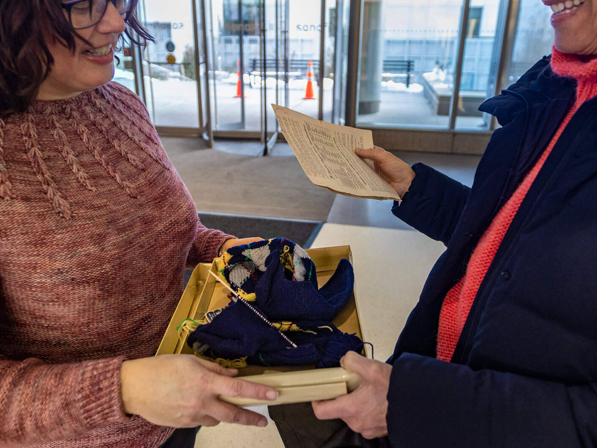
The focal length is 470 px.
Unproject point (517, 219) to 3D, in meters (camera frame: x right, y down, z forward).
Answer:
(0.35, -0.01, 0.74)

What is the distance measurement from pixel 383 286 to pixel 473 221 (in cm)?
217

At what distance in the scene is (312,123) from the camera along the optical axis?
3.68ft

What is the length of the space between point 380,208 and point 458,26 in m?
2.87

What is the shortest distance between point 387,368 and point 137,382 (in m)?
0.38

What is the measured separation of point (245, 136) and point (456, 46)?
3.01 meters

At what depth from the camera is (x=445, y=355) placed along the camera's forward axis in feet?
2.88

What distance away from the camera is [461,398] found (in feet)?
2.13

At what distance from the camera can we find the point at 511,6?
17.5 ft

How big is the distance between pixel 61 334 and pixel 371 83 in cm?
581

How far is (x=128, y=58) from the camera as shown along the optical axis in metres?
6.84

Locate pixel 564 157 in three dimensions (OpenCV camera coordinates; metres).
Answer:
(0.39, -0.10, 0.68)

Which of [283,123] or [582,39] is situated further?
[283,123]

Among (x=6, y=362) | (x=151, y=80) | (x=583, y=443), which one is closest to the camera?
(x=583, y=443)

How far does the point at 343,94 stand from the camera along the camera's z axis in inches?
242

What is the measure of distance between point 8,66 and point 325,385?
2.29 ft

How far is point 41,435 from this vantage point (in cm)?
70

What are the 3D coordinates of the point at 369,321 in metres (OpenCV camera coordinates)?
(0.39, 0.53, 2.59)

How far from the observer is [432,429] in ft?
2.17

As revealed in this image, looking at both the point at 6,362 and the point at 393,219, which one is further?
the point at 393,219

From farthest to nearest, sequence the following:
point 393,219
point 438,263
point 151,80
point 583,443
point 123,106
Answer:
point 151,80, point 393,219, point 123,106, point 438,263, point 583,443

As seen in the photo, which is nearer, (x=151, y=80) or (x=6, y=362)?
(x=6, y=362)

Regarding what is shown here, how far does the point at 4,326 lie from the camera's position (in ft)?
2.69
